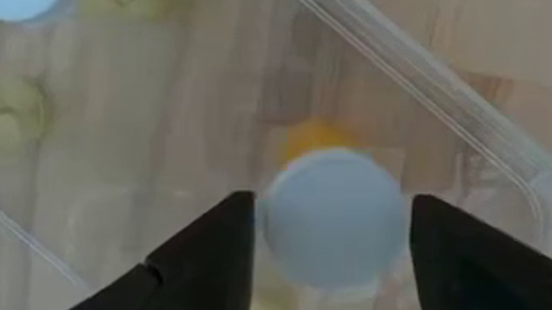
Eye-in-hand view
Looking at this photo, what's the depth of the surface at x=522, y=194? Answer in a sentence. I'd say 6.5 inches.
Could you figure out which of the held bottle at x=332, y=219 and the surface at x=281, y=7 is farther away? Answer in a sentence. The farther one is the surface at x=281, y=7.
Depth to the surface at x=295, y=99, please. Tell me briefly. Maybe 6.7 inches.
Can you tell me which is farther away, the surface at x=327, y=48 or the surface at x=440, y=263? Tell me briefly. the surface at x=327, y=48
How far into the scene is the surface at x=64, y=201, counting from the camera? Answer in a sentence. I'd say 7.3 inches.
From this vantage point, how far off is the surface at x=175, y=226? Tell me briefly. Roughly 7.2 inches.
